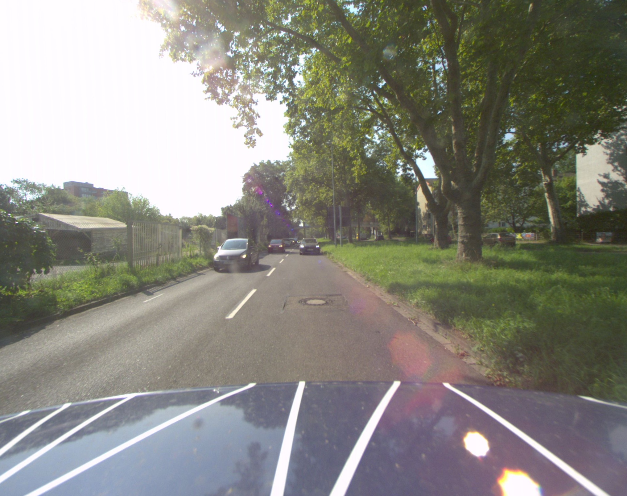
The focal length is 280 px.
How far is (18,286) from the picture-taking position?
5834 mm

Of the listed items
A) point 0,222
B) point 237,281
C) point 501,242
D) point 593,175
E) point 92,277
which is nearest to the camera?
point 0,222

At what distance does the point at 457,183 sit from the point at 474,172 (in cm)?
55

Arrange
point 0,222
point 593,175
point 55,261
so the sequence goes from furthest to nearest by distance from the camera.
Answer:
point 593,175 → point 55,261 → point 0,222

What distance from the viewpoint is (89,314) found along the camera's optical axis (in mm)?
6349

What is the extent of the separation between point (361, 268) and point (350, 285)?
223cm

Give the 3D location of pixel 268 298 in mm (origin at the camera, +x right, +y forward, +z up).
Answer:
(-1277, 7779, -1386)

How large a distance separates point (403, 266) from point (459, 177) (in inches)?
176

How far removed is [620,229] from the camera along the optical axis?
24.0 metres

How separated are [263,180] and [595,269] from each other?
138ft

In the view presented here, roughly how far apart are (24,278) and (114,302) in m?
1.88

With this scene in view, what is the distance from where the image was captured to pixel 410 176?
2246cm

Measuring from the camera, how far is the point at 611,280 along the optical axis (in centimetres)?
751

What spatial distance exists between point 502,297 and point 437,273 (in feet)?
15.0

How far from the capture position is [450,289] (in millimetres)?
7474

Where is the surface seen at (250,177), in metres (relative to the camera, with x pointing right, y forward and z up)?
(-10.65, 46.11, 11.70)

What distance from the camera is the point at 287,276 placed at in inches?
472

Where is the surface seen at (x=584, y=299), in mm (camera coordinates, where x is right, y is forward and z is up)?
(4948, 5394, -942)

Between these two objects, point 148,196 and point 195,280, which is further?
point 148,196

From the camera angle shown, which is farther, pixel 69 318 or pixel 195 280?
pixel 195 280

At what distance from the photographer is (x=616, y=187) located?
2897cm

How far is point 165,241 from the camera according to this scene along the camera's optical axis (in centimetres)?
1265

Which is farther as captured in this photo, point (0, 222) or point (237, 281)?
point (237, 281)
